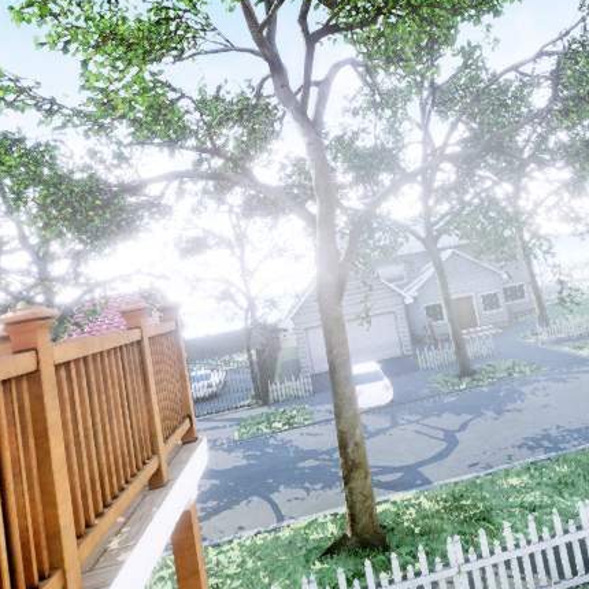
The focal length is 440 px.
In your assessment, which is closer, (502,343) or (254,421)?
(254,421)

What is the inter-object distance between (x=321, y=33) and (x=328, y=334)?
579cm

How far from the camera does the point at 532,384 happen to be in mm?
16170

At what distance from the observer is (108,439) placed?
2.28 meters

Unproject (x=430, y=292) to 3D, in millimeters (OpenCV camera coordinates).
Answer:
(9184, -165, 28427)

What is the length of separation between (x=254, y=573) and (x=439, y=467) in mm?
5105

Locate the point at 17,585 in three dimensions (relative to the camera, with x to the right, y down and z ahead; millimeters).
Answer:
(-826, 874, 1559)

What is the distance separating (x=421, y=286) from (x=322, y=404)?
495 inches

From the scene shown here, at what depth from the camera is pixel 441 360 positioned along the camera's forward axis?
71.0 feet

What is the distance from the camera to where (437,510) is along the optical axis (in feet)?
30.7

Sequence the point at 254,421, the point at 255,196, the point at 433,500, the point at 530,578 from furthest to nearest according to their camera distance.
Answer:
the point at 254,421 > the point at 255,196 > the point at 433,500 > the point at 530,578

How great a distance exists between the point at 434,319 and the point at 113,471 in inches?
1109

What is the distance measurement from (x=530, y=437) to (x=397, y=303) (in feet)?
40.2

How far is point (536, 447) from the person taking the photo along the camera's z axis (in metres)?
11.1

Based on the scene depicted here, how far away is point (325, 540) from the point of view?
9.36 m

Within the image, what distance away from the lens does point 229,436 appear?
1824cm

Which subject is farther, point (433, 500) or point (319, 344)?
point (319, 344)

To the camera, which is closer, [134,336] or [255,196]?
[134,336]

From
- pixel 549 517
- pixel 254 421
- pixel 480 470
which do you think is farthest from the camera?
pixel 254 421

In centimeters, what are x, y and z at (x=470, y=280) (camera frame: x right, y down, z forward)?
(1199, -98, 2845)

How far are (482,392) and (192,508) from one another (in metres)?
15.4

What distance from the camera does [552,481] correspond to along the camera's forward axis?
9.17 metres

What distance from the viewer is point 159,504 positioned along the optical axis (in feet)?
8.55
